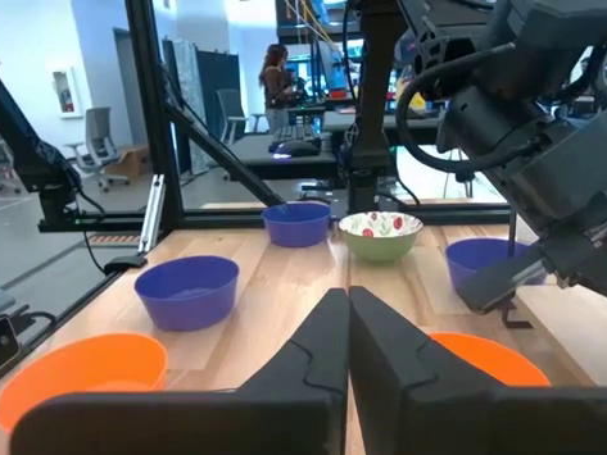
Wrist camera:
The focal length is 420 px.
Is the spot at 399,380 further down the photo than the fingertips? Yes.
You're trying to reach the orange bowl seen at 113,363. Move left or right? Left.
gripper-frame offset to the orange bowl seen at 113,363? Left 7.1 in, down 6.9 in, forward 8.0 in.
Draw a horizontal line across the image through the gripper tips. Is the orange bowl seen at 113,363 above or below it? Below.
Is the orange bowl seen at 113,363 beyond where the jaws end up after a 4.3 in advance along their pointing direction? Yes.
